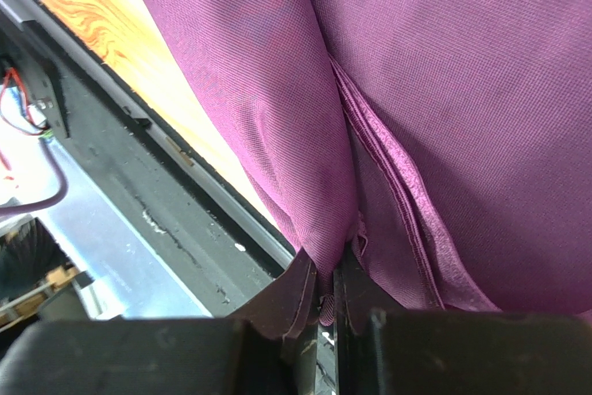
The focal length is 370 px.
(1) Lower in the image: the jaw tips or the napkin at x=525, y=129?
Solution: The jaw tips.
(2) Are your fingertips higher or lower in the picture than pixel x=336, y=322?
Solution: Higher.
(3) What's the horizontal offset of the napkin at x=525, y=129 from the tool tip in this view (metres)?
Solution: Right: 0.050 metres.
